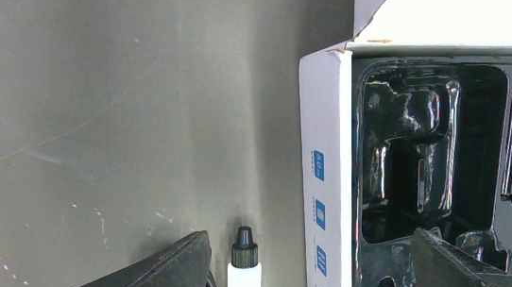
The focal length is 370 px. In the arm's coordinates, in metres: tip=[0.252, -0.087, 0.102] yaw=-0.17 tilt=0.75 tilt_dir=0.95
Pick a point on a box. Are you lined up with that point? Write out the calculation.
Box: at (321, 202)
Going straight down, the gripper lands at: (256, 197)
Offset right in the picture ~ 0.029 m
Offset up in the picture ~ 0.001 m
Picture right, in the arm's axes = (cos(yaw), sin(yaw)) = (cos(-0.17), sin(-0.17)) = (0.986, -0.169)
Picture up, in the arm's axes = (-sin(yaw), cos(yaw)) = (0.169, 0.986)
Move = offset right * picture right + offset up * picture up = 0.029 * (0.986, -0.169) + 0.001 * (0.169, 0.986) = (0.029, -0.004) m
Goal = tip + move = (0.252, -0.087) + (0.029, -0.004) = (0.281, -0.091) m
Distance to move = sqrt(0.029**2 + (-0.004)**2) = 0.029 m
Lined up (within 0.02 m)? 0.029 >= 0.02, so no
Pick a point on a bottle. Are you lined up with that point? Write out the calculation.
Bottle: at (245, 273)
Going straight down, the gripper lands at: (256, 197)
Offset right in the picture ~ -0.013 m
Offset up in the picture ~ -0.043 m
Picture right, in the arm's axes = (cos(yaw), sin(yaw)) = (cos(-0.17), sin(-0.17)) = (0.986, -0.169)
Picture up, in the arm's axes = (-sin(yaw), cos(yaw)) = (0.169, 0.986)
Move = offset right * picture right + offset up * picture up = -0.013 * (0.986, -0.169) + (-0.043) * (0.169, 0.986) = (-0.020, -0.040) m
Goal = tip + move = (0.252, -0.087) + (-0.020, -0.040) = (0.232, -0.127) m
Distance to move = sqrt((-0.020)**2 + (-0.040)**2) = 0.045 m
Lined up (within 0.02 m)? 0.045 >= 0.02, so no
